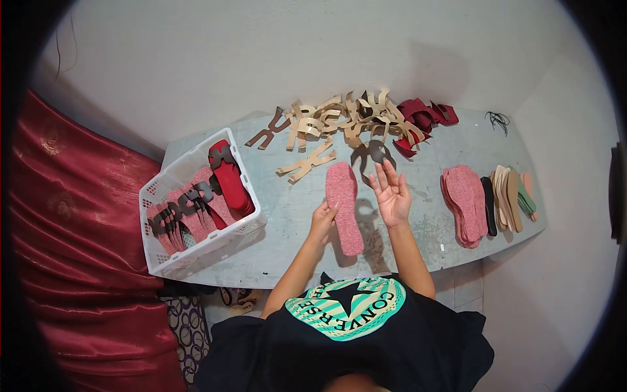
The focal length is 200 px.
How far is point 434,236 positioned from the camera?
1.908 ft

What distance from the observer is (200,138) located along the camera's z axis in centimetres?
79.6

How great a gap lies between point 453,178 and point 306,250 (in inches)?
21.05

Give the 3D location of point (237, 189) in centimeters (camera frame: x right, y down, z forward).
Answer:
(-23.5, -1.3, 55.7)

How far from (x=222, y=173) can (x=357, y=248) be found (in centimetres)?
44.6

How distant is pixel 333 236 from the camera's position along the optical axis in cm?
61.4

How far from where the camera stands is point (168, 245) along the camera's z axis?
1.814 ft

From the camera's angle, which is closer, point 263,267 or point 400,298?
point 400,298

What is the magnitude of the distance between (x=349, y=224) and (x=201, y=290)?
1.37 m

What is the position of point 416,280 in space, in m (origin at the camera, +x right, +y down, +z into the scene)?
(0.200, 0.177, 0.351)

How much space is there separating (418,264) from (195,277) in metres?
0.71

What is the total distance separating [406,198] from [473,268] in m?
1.38

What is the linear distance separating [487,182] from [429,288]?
1.774ft

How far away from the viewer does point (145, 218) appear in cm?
52.3

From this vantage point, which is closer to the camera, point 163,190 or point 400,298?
point 400,298

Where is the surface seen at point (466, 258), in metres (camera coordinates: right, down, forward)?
(0.510, 0.222, 0.527)

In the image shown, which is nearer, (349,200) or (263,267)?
(349,200)

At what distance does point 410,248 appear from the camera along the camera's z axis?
0.37 metres

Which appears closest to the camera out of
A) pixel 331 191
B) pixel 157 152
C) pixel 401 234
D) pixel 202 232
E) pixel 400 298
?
pixel 400 298

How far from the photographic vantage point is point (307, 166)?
0.69 metres

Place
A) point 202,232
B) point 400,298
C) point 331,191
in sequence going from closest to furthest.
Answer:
point 400,298
point 331,191
point 202,232

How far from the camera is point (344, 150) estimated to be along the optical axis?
0.71 meters

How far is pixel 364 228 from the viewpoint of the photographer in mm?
612
